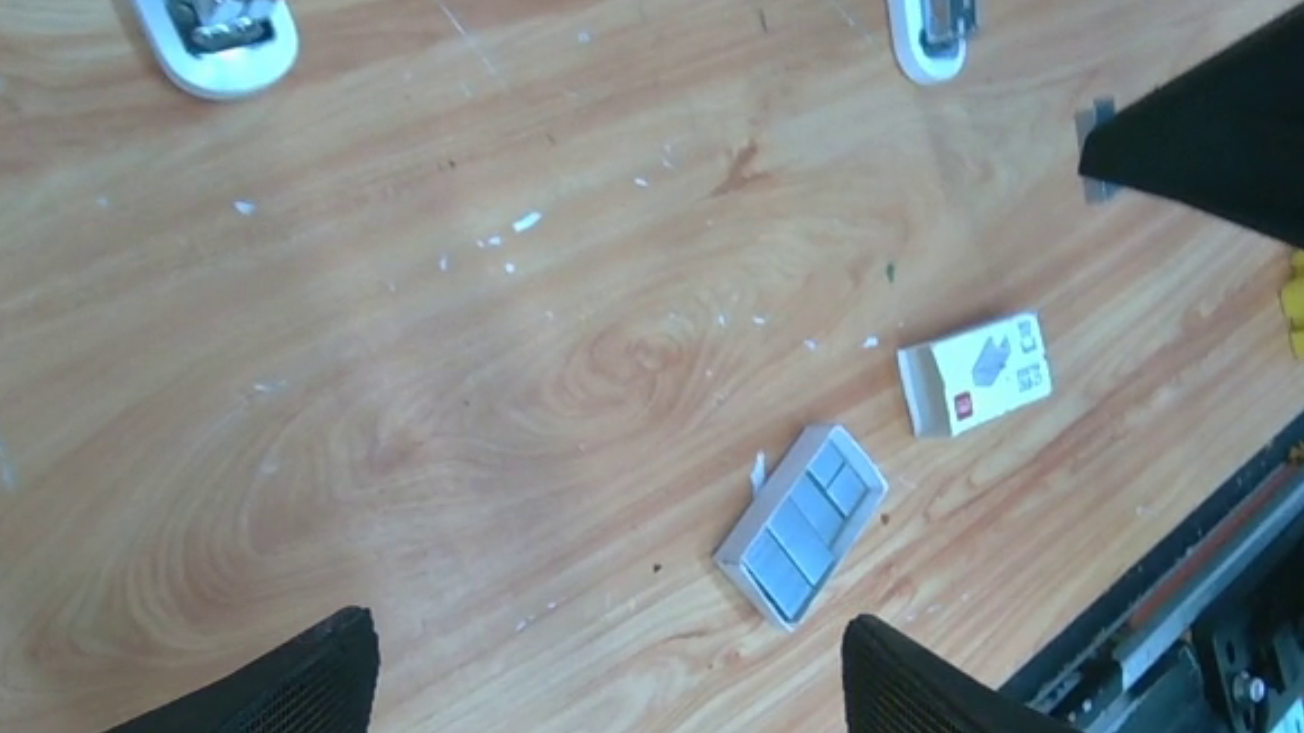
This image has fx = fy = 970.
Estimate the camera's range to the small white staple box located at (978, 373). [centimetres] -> Approx. 31.7 cm
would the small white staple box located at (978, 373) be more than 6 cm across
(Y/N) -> N
